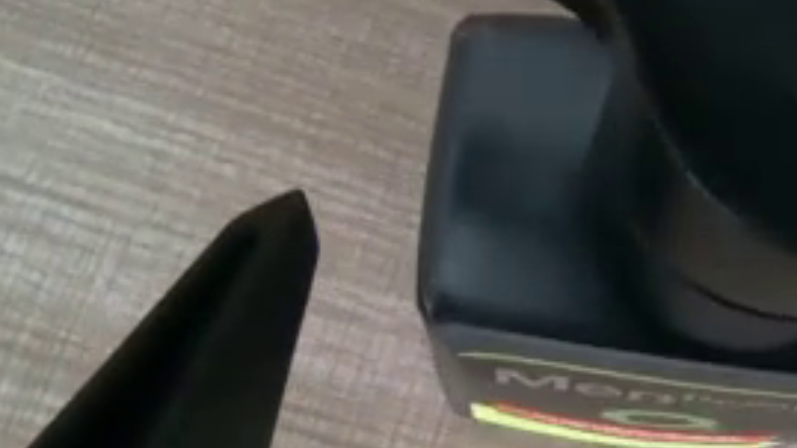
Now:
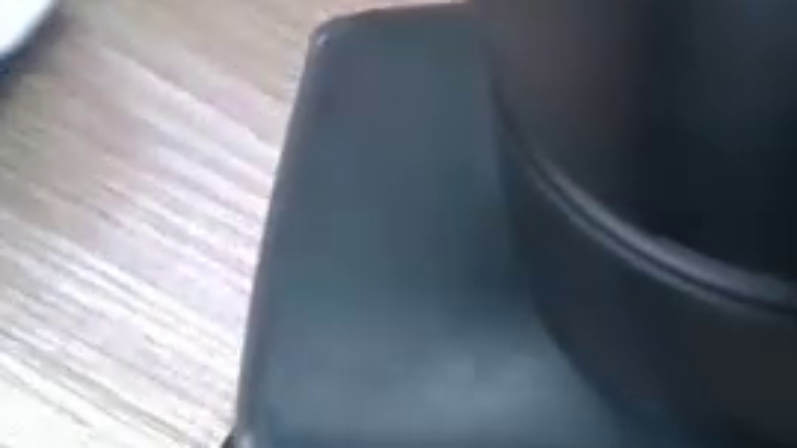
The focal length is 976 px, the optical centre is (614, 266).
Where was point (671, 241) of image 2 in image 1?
moved
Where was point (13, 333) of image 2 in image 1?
out of view
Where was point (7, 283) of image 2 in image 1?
out of view
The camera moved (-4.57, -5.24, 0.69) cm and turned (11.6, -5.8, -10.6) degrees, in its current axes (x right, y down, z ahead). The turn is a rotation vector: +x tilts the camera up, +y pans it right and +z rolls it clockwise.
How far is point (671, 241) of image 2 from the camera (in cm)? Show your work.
In image 1: it moved, so can't triangulate
Estimated depth ≈ 5.3 cm
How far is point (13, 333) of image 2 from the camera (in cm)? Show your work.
In image 1: out of view, so can't triangulate
Estimated depth ≈ 20.0 cm
